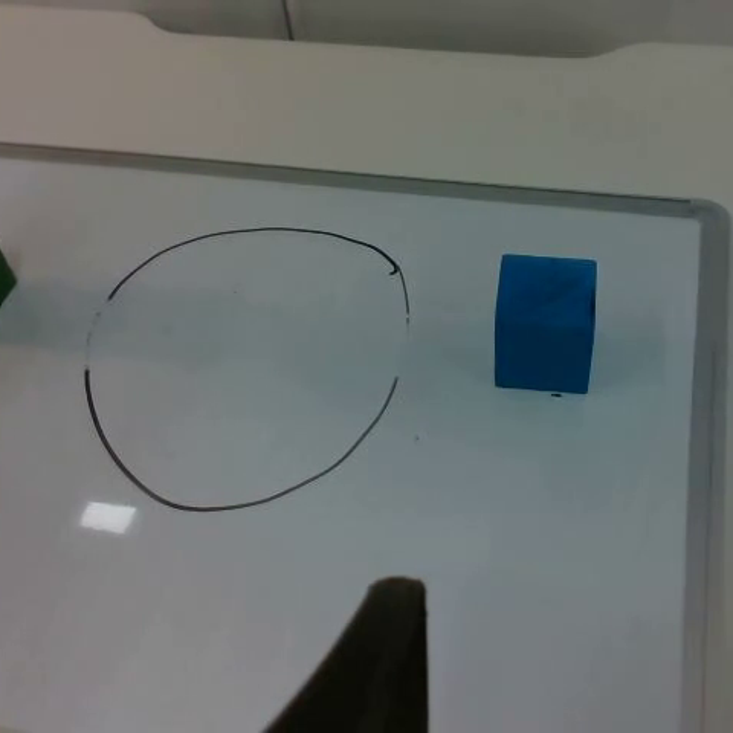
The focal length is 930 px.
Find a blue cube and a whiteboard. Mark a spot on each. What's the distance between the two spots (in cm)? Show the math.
Blue cube: pixel (545, 298), depth ≈ 45.3 cm
Whiteboard: pixel (545, 512), depth ≈ 43.3 cm
Offset across the image ≈ 10.2 cm
Depth offset = 45.3 − 43.3 = 2.0 cm
Total distance = √(offset across the image² + depth offset²) = √(10.2² + 2.0²) = 10.4 cm
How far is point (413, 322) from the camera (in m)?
0.518
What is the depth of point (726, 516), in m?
0.430
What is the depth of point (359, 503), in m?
0.441
